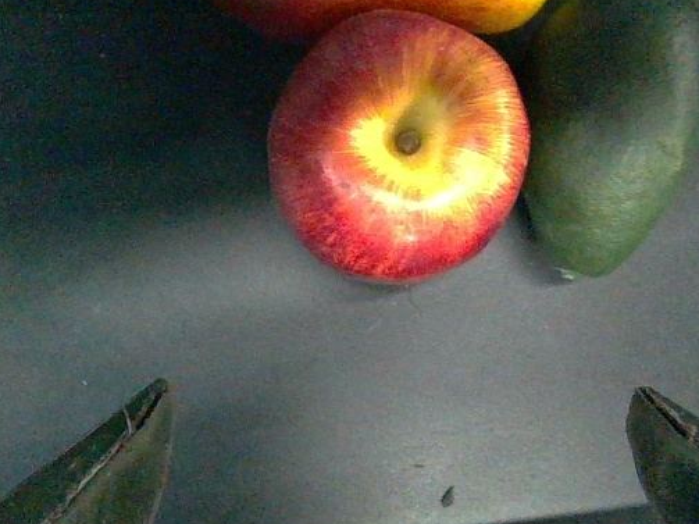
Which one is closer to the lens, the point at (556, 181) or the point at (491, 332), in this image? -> the point at (556, 181)
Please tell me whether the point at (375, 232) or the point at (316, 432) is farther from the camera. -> the point at (316, 432)
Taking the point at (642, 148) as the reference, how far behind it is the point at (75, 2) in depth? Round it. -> roughly 2 in
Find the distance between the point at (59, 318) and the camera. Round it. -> roughly 8 in
